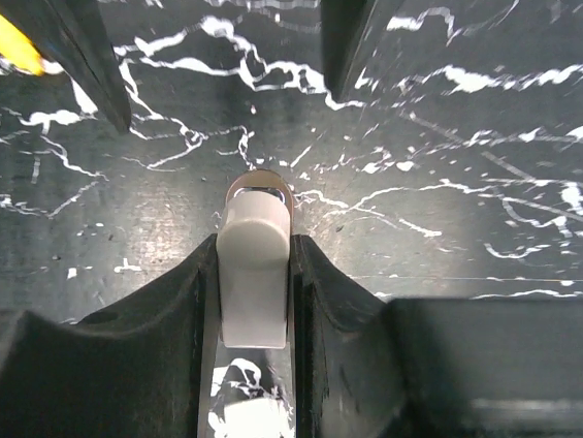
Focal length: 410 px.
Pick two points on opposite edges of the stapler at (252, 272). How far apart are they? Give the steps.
Physical size ≈ 6.7 cm
Opposite edges: (249, 347), (258, 171)
Size in pixels = sqrt((258 - 249)^2 + (347 - 171)^2) = 176 px
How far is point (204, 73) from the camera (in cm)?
25.5
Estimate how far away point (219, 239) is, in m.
0.120
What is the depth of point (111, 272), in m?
0.251
